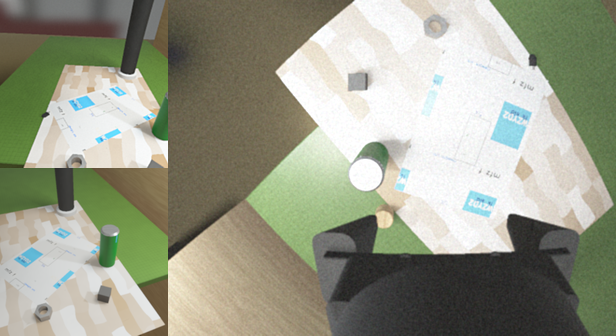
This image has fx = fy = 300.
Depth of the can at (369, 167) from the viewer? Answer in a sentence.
Looking through the camera, the can at (369, 167) is about 422mm away.
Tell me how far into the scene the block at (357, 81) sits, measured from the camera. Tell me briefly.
The camera is separated from the block at (357, 81) by 492mm.
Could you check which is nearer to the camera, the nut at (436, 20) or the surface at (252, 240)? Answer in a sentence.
Between the nut at (436, 20) and the surface at (252, 240), the one closer to the camera is the nut at (436, 20).
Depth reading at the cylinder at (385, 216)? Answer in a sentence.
Looking through the camera, the cylinder at (385, 216) is about 544mm away.
